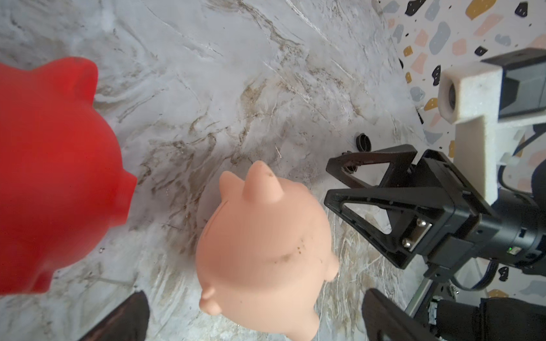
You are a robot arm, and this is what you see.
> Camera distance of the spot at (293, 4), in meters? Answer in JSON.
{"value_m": 0.370}
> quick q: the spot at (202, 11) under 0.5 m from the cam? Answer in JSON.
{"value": true}
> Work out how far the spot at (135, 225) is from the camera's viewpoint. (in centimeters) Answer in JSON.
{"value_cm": 17.3}
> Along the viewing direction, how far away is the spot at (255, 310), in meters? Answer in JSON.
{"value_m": 0.126}
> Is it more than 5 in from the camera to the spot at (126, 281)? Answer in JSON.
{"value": true}
